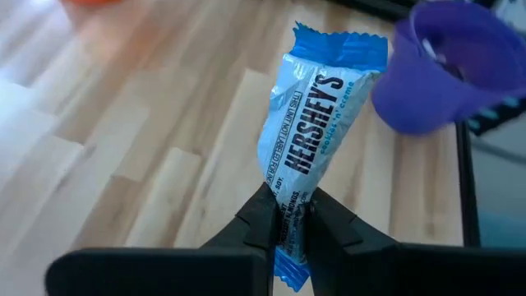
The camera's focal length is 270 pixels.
### How far should the hand move laterally to line up with the blue-white candy at x=311, y=132? Tell me briefly.
Probably 0.4 centimeters right.

### Find the depth of the blue-white candy at x=311, y=132. Answer in a sentence.
Its depth is about 8.2 centimeters.

